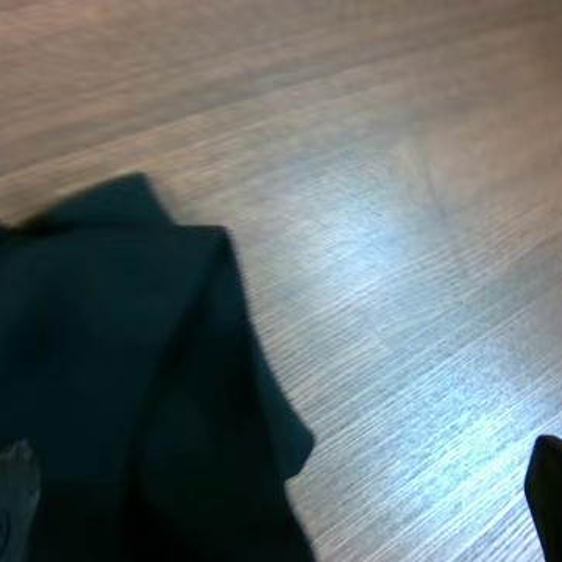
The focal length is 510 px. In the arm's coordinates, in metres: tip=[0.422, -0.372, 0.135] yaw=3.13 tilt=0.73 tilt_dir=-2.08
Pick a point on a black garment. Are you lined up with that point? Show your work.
Black garment: pixel (55, 333)
Spot straight below the gripper: (161, 408)
Error right in the picture ≈ -0.043 m
Error up in the picture ≈ 0.029 m
Picture right, in the arm's axes = (cos(yaw), sin(yaw)) = (cos(3.13), sin(3.13)) = (-1.000, 0.012)
Picture up, in the arm's axes = (-sin(yaw), cos(yaw)) = (-0.012, -1.000)
Move = error right × picture right + error up × picture up = -0.043 × (-1.000, 0.012) + 0.029 × (-0.012, -1.000) = (0.043, -0.030) m
Goal = tip + move = (0.422, -0.372) + (0.043, -0.030) = (0.465, -0.402) m
Length of the move = √(0.043² + (-0.030)²) = 0.052 m
Lined up (within 0.02 m)? 0.052 ≥ 0.02, so no
